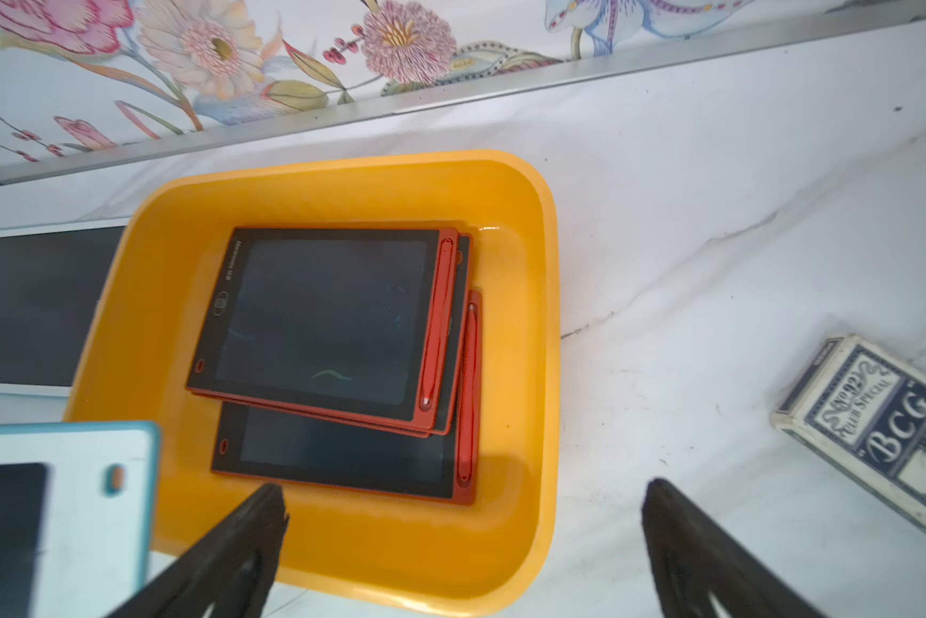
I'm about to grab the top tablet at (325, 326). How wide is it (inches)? 5.7 in.
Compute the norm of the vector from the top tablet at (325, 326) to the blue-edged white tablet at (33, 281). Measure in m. 0.410 m.
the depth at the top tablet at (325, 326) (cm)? 28.7 cm.
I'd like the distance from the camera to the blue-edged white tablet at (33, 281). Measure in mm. 415 mm.
